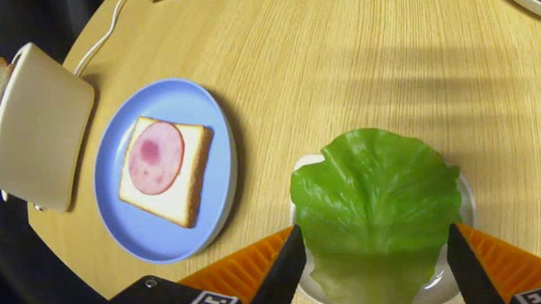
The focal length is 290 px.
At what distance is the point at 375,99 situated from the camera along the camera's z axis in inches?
9.46

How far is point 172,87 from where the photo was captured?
307 millimetres

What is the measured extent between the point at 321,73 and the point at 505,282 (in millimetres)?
250

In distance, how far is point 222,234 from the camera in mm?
264

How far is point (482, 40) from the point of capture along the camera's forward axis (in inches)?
8.23

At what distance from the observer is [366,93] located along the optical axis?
24.5cm

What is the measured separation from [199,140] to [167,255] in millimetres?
135

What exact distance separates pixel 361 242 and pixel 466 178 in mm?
112

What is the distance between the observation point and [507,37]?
7.75 inches

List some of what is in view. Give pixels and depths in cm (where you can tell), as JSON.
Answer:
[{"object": "cream toaster", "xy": [39, 139]}, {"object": "small white tray", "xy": [451, 282]}, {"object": "round light-blue plate", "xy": [169, 229], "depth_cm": 28.4}, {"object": "floppy green lettuce leaf", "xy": [374, 200]}]

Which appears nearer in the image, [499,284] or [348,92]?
[499,284]

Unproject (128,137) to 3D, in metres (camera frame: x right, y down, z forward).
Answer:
(-0.177, -0.012, 0.333)

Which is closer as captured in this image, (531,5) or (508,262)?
(508,262)

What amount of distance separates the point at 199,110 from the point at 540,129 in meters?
0.322

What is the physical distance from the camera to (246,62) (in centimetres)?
31.6

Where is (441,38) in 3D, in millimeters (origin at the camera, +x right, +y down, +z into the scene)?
(160, -127, 228)

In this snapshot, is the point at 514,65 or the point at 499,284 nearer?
the point at 499,284

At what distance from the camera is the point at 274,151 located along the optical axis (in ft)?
0.871
